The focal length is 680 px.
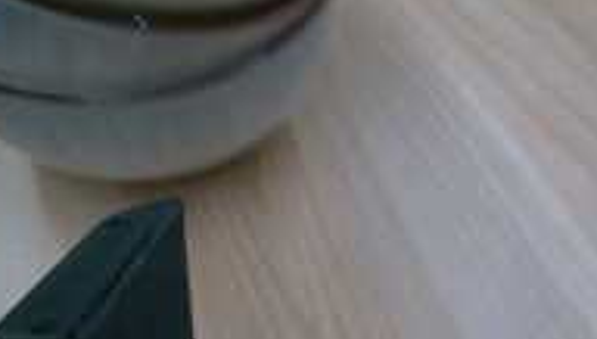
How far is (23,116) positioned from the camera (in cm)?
16.6

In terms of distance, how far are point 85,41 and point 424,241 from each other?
0.373 ft

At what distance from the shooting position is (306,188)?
0.218 metres

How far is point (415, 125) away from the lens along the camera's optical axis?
23.3 centimetres

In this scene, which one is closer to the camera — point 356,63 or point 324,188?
point 324,188

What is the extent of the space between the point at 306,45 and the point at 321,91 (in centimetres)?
6.5

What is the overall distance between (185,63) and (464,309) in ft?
0.342

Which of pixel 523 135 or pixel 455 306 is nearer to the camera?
pixel 455 306

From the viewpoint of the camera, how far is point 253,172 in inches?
8.71

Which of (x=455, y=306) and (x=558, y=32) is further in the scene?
(x=558, y=32)

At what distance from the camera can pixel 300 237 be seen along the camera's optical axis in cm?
20.7

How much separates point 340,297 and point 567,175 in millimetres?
89

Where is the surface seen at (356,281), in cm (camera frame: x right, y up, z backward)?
(1.7, -3.3, -19.8)

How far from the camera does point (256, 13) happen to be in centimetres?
15.6

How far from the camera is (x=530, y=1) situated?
27.4 cm

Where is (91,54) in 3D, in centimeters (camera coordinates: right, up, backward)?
(-4.3, 2.4, -14.6)

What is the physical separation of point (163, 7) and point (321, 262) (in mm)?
91

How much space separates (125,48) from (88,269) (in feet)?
0.256

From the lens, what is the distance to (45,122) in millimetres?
166

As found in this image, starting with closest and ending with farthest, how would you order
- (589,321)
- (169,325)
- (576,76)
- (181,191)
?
(169,325), (589,321), (181,191), (576,76)

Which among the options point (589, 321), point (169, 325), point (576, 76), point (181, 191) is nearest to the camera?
point (169, 325)

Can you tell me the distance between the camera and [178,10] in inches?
5.67

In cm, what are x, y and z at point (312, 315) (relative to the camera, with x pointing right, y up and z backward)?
(0.4, -4.1, -19.2)
